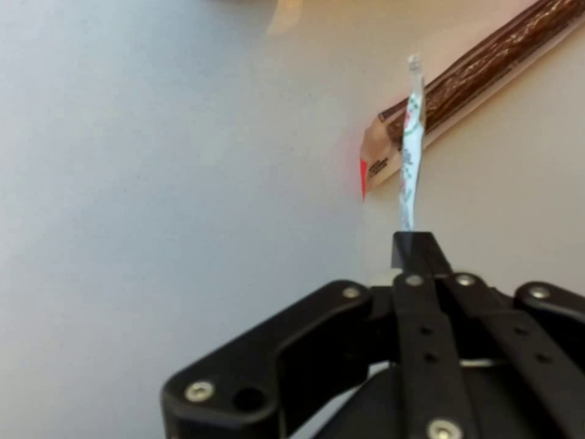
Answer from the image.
Quick one: depth of the surface at (256,111)?
1) 23.2 cm
2) 42.3 cm
Answer: 1) 23.2 cm
I'd like the distance from the camera to the stick located at (498,64).
1) 3.4 cm
2) 23.1 cm
3) 12.1 cm
4) 6.4 cm
Answer: 2) 23.1 cm
In this picture, how far from the camera is the sachet located at (412,146)?
1) 14.9 cm
2) 9.0 cm
Answer: 1) 14.9 cm
Less than 60 cm from the camera: is that where the surface at (44,389) is?
1) No
2) Yes
Answer: 2) Yes
Is the camera closer to the surface at (542,352) than to the surface at (312,217)?
1) No
2) Yes
Answer: 2) Yes
Work out how much farther the surface at (344,34) lies from the camera than the surface at (441,324) does.
1) 26.1 cm
2) 12.9 cm
3) 52.5 cm
Answer: 2) 12.9 cm
The sachet located at (412,146) from the stick located at (498,64), distance?
1) 12.1 cm
2) 8.7 cm
Answer: 1) 12.1 cm
